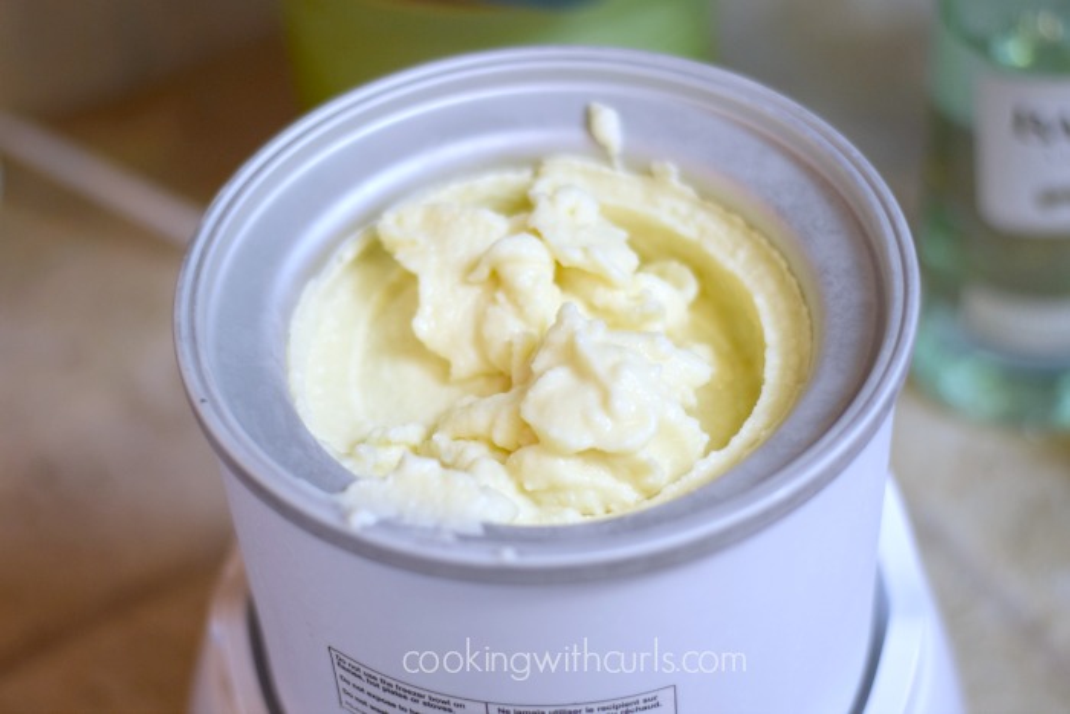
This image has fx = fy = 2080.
Q1. So is the swirl of ice cream further from the camera than 70 centimeters, would you say?
A1. No

Q2. So is point (578, 376) further from the camera than 93 centimeters, would you say?
A2. No

Q3. So is point (772, 575) further from the camera than 20 centimeters, would you say?
A3. Yes

Q4. So is point (876, 274) further from the camera than 110 centimeters, would you say?
A4. No

Q5. So is point (439, 184) further from the camera than 30 centimeters, would you say?
A5. Yes

